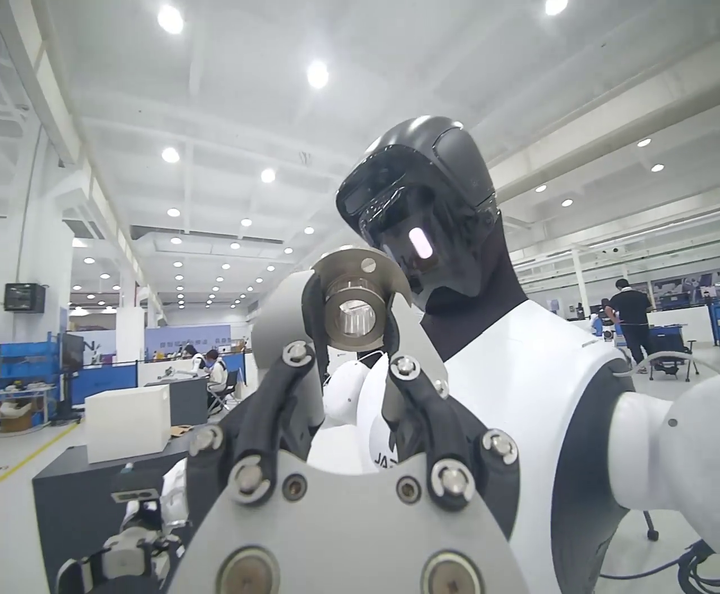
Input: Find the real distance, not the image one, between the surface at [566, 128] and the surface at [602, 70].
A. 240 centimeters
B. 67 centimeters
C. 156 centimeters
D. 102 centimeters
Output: D.
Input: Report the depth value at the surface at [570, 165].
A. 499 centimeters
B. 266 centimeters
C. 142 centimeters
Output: A.
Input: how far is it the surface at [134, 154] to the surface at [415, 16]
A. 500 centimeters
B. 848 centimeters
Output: A.
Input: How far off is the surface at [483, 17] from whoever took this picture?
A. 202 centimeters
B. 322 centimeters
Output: B.
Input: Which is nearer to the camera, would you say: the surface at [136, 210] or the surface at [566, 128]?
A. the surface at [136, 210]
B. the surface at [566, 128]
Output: B.
